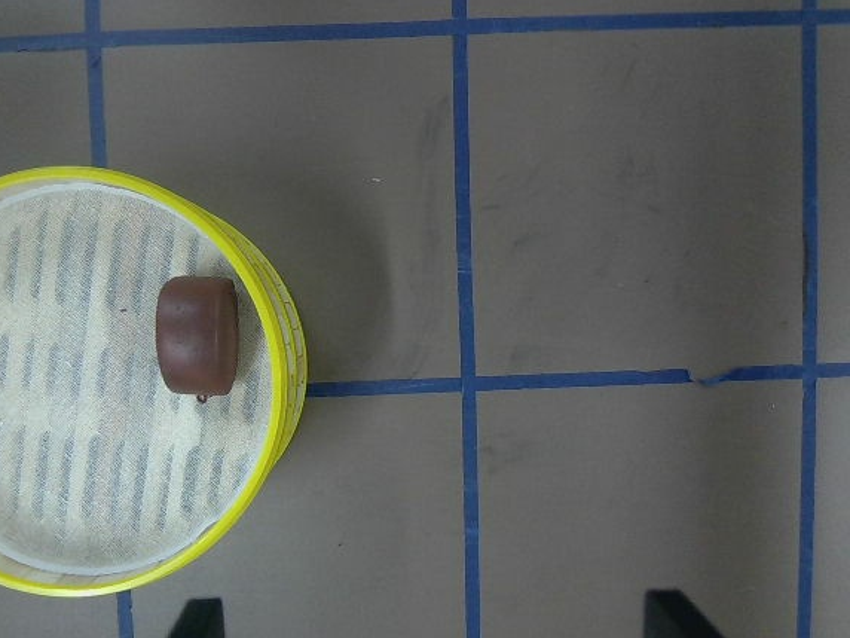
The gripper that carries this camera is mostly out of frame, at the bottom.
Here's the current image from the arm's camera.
With respect to the gripper tips, the lateral displacement of the dark reddish-brown bun is 4.0 inches left.
In the gripper's forward direction, the gap from the tips to the dark reddish-brown bun measures 7.6 inches.
From the hand camera's perspective, the dark reddish-brown bun is offset from the gripper centerline by 2.0 inches up.
